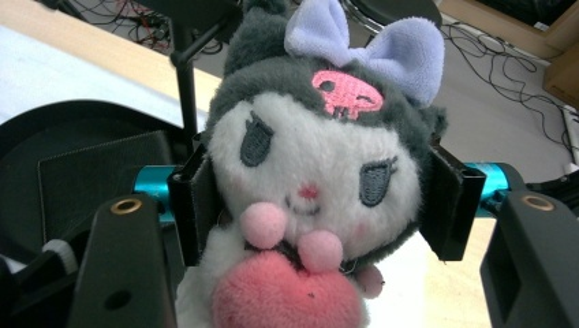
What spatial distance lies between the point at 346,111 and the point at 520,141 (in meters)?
1.852

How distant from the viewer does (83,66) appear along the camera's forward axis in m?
0.343

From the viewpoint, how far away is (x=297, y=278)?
7.2 cm

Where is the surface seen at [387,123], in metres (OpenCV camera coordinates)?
(0.026, -0.011, 0.080)

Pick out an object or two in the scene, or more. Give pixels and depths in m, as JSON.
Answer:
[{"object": "plush toy", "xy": [312, 170], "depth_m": 0.076}]

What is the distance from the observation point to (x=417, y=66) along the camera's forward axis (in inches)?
3.35

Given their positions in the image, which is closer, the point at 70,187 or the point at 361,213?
the point at 361,213

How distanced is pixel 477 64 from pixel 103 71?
2.064 metres

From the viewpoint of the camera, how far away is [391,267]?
0.301 metres

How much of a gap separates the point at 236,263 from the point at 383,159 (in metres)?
0.047

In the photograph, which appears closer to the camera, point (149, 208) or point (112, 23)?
point (149, 208)

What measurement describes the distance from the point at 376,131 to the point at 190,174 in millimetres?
50

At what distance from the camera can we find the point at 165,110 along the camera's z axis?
337mm

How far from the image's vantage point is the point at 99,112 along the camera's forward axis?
0.962ft

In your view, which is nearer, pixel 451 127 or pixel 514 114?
pixel 451 127

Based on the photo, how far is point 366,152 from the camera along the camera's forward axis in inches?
3.02

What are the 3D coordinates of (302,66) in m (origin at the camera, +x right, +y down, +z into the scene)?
(0.004, -0.027, 0.083)

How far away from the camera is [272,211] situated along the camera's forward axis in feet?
0.248
